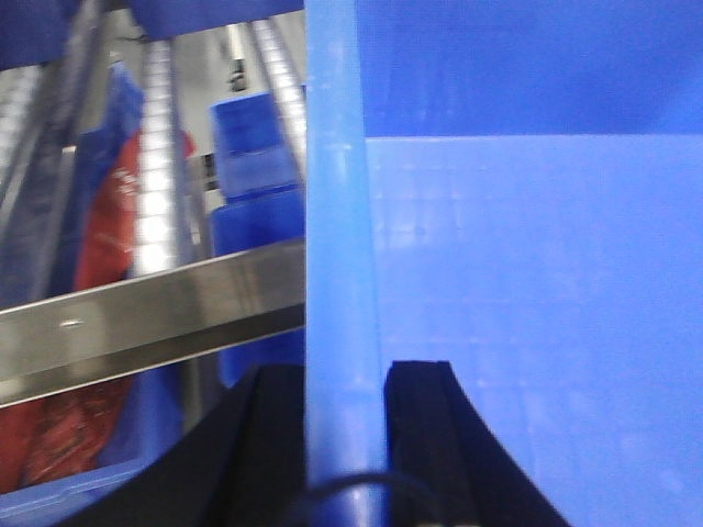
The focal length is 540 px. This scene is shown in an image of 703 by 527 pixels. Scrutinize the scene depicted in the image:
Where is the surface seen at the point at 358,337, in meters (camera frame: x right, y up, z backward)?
(0.004, -0.022, -0.120)

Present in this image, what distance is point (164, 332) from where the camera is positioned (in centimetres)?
39.7

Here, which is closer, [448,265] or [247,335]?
[448,265]

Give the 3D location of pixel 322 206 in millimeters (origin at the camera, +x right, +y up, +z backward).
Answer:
(-4, 9, -141)

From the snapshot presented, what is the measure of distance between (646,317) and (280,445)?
0.875 ft

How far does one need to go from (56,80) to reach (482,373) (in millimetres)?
703

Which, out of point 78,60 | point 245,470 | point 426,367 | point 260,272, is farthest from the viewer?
point 78,60

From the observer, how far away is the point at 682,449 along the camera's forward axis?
25.7 centimetres

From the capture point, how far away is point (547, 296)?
11.45 inches

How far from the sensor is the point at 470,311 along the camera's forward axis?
0.940 feet

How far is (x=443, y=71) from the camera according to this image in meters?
0.314

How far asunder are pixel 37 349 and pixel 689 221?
1.399 feet

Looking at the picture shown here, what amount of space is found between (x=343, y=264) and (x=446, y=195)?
0.201 metres

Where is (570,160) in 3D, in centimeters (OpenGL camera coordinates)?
(14.0, 4.8, -32.9)

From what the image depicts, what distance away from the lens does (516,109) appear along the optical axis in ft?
1.078

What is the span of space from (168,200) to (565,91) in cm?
33.0

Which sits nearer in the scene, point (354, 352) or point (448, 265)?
point (354, 352)

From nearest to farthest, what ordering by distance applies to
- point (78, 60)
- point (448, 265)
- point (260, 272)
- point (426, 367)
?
point (426, 367) → point (448, 265) → point (260, 272) → point (78, 60)

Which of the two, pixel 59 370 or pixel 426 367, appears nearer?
pixel 426 367

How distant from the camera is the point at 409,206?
31.7 cm

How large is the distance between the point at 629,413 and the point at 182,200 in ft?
1.260

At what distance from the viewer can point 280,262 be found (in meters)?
0.383

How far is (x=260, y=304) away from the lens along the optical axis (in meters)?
0.401
